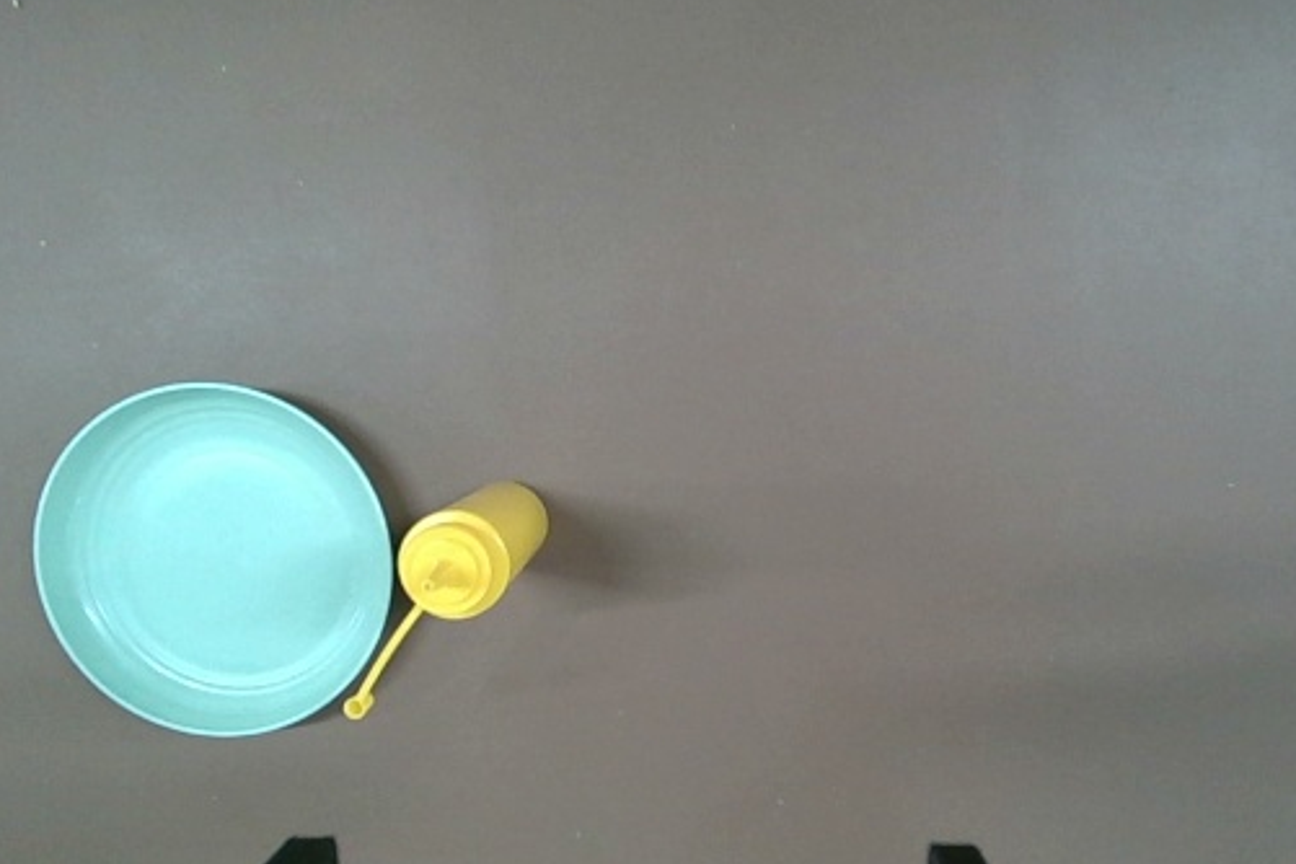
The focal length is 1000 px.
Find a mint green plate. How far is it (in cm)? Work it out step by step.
Location: (210, 529)
Edges: (212, 384), (212, 733)
Size in pixels = 733 - 384 = 349 px
Real size ≈ 19.6 cm
Depth = focal length × real size / size in pixels = 1000 × 19.6 / 349 = 56.2 cm
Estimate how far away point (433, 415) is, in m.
0.559
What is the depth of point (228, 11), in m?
0.530
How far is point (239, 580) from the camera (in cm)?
56.8
